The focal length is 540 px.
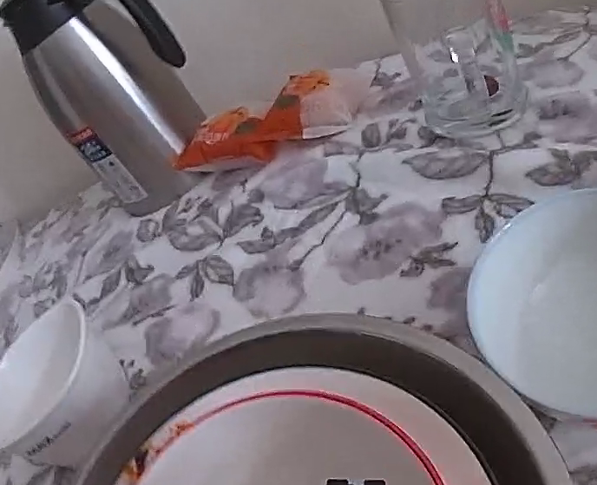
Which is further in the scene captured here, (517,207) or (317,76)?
(317,76)

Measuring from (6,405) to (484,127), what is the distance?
408mm

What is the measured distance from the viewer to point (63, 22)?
16.89 inches

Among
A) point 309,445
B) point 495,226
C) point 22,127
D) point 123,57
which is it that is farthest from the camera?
point 22,127

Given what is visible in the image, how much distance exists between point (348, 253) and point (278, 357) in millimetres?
132

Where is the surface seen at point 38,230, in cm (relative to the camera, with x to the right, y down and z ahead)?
(-37.1, -3.2, 70.4)

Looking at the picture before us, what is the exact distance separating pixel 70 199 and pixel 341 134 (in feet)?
1.476

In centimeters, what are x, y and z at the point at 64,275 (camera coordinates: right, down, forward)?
(-25.8, 2.7, 55.1)

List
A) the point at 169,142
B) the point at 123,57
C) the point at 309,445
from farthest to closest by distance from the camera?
the point at 169,142 > the point at 123,57 > the point at 309,445

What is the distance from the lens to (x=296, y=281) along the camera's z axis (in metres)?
0.352

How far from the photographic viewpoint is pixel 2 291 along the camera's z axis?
0.634 m

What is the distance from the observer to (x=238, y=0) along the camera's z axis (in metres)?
0.541

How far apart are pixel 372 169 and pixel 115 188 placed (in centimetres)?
27.6

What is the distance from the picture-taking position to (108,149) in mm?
486

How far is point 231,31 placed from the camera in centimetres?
56.5

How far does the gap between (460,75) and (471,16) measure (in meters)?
0.044

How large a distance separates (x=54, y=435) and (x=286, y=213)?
23.2cm

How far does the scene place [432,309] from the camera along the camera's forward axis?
0.281 meters

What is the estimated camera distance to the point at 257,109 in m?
0.497

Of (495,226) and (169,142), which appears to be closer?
(495,226)

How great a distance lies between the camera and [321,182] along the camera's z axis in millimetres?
410

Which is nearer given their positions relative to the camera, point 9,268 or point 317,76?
point 317,76

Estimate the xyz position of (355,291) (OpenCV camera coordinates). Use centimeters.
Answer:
(3.4, 3.0, 31.9)
